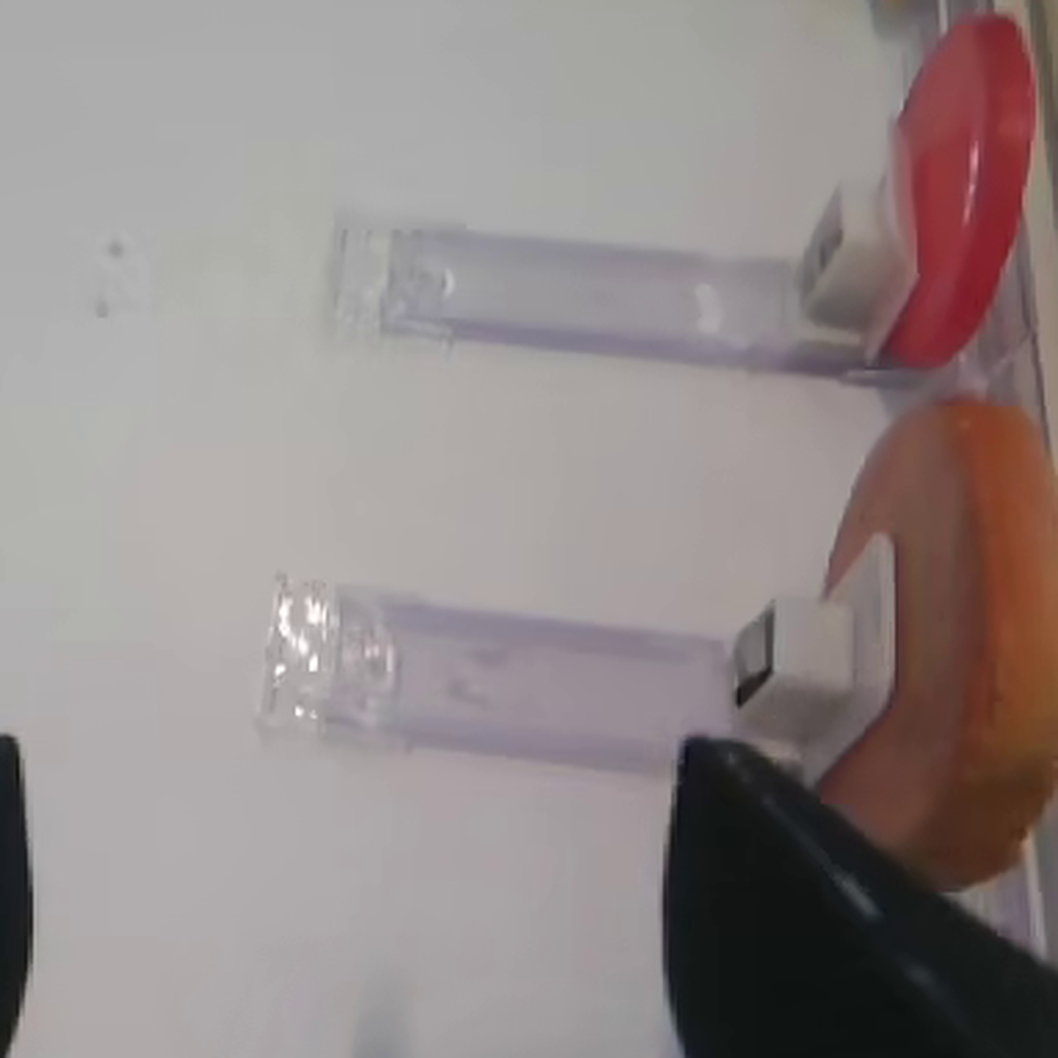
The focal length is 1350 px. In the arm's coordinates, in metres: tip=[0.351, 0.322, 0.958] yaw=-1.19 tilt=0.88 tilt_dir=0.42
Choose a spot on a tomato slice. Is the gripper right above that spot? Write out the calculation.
Tomato slice: pixel (968, 191)
Going straight down, the gripper lands at: (375, 1041)
Gap right in the image ≈ 0.136 m
Gap up in the image ≈ 0.167 m
Image right, in the arm's axes = (cos(yaw), sin(yaw)) = (cos(-1.19), sin(-1.19)) = (0.372, -0.928)
Image up, in the arm's axes = (-sin(yaw), cos(yaw)) = (0.928, 0.372)
Move = gap right * image right + gap up * image up = 0.136 * (0.372, -0.928) + 0.167 * (0.928, 0.372) = (0.206, -0.064) m
Target = tip + move = (0.351, 0.322) + (0.206, -0.064) = (0.557, 0.258) m
Length of the move = sqrt(0.206^2 + (-0.064)^2) = 0.216 m
Lined up (within 0.02 m)? 0.216 >= 0.02, so no
